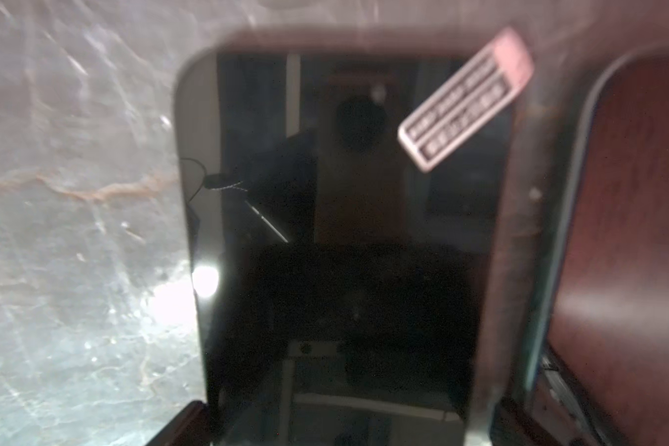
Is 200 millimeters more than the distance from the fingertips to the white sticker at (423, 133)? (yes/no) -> Yes.
